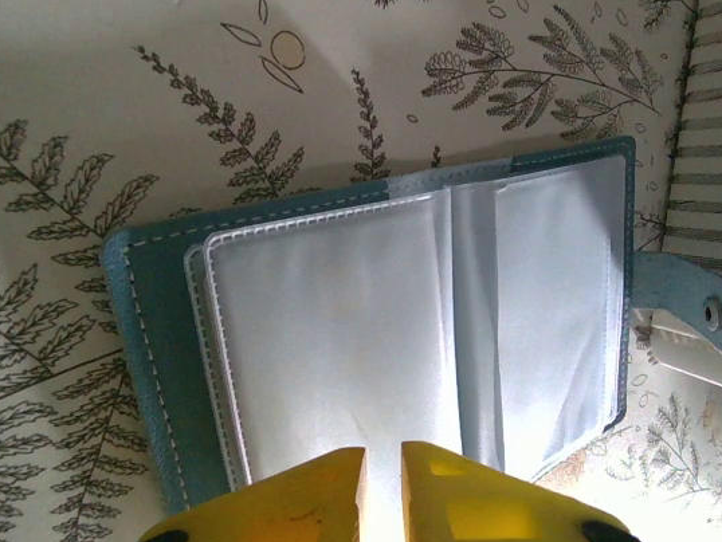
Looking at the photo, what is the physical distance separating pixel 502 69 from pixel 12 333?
124 mm

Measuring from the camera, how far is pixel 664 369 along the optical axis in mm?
215

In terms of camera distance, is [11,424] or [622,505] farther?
[622,505]

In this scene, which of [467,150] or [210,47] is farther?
[467,150]

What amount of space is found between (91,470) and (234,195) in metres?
0.06

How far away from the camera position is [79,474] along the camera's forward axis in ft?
0.31

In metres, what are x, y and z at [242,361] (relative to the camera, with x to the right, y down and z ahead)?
(-0.022, 0.017, 0.099)

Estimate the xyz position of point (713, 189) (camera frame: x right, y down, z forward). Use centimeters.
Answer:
(12.3, -2.8, 17.8)

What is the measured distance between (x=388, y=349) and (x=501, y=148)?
65 mm

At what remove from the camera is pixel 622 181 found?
0.16 metres

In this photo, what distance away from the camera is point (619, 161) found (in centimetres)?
15.7

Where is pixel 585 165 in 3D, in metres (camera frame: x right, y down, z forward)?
(0.064, -0.030, 0.147)

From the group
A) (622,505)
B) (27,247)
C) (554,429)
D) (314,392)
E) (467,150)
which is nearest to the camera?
(27,247)

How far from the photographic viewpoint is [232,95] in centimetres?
9.9

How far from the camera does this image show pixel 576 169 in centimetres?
14.5

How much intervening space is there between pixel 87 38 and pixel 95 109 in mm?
11

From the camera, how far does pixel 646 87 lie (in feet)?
0.58

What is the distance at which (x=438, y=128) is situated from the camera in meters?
0.13

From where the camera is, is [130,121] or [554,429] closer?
[130,121]

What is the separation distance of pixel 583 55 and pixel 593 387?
0.10 meters

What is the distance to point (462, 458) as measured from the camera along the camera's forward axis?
8.2 cm

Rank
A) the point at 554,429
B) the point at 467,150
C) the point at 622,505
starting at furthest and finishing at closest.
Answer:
the point at 622,505 → the point at 554,429 → the point at 467,150
